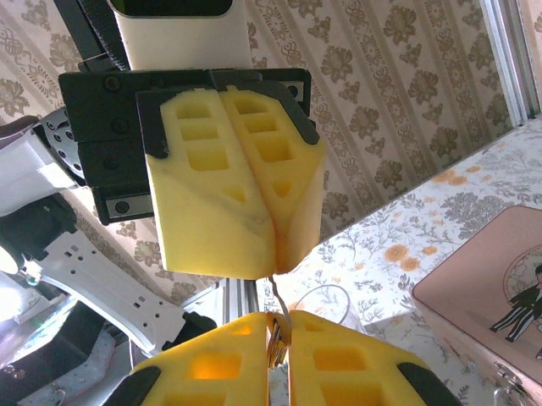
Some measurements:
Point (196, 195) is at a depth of 0.077 meters.
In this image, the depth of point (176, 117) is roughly 0.096 meters.
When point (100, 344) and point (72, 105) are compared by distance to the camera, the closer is point (72, 105).
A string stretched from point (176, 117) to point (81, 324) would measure 0.765 meters.
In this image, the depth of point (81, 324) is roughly 0.696 meters.
